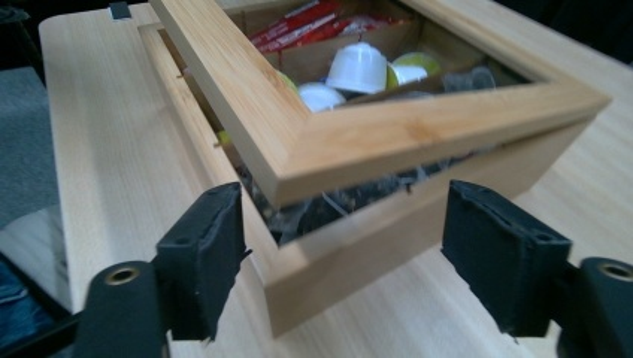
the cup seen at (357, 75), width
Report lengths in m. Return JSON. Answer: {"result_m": 0.039}
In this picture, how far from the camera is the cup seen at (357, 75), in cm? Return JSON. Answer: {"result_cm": 23.0}
